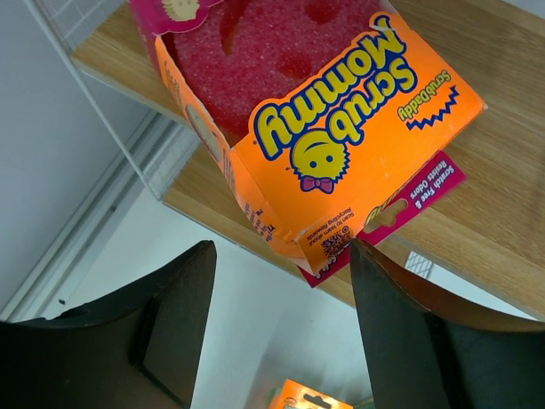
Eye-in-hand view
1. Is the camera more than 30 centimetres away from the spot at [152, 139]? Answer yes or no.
yes
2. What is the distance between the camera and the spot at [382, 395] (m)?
Depth: 0.100 metres.
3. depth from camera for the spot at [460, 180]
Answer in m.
The spot at [460, 180] sits about 0.165 metres away.
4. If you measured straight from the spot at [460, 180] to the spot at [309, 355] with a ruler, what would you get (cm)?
It's about 28.2 centimetres.
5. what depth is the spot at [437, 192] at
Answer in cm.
It's roughly 16.4 centimetres from the lens.
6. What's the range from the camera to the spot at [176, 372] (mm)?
98 millimetres from the camera.
